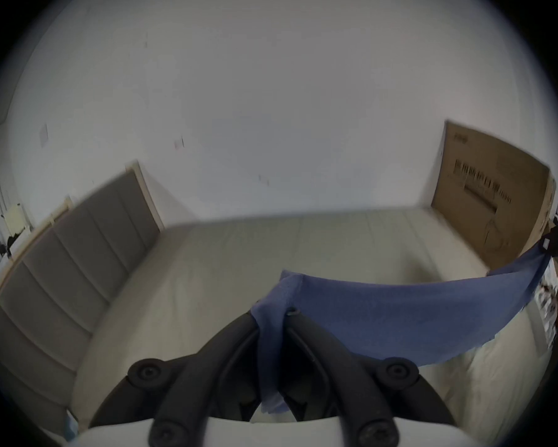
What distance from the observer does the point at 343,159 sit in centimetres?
66.4

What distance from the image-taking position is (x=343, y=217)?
725mm

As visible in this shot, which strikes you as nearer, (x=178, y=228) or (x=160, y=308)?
(x=160, y=308)

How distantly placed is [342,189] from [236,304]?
24.19 inches

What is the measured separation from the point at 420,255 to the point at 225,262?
26.84 inches

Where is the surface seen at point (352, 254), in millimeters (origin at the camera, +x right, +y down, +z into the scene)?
(239, 99, 538)

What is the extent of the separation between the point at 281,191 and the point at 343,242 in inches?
13.07

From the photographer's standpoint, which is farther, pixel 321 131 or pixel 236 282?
pixel 321 131

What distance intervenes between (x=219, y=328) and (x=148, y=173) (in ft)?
2.50

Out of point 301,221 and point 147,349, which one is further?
point 301,221

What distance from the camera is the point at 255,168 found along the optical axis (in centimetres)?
69.0

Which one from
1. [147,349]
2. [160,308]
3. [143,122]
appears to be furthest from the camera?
[143,122]

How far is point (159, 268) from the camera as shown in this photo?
0.55 metres

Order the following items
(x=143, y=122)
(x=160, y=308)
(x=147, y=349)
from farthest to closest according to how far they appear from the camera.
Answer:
(x=143, y=122), (x=160, y=308), (x=147, y=349)

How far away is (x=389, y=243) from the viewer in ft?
1.84

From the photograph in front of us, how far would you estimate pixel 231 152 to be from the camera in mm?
650

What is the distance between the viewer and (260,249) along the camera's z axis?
599 mm

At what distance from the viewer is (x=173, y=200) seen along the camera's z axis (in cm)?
75.9

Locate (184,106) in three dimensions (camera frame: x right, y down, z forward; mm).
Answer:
(-366, -466, 533)

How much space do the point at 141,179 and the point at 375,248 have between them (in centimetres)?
104.4

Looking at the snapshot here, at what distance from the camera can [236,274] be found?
509 mm

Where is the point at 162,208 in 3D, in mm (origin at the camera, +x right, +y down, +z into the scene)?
(-601, -80, 779)

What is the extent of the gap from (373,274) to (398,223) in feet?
1.14
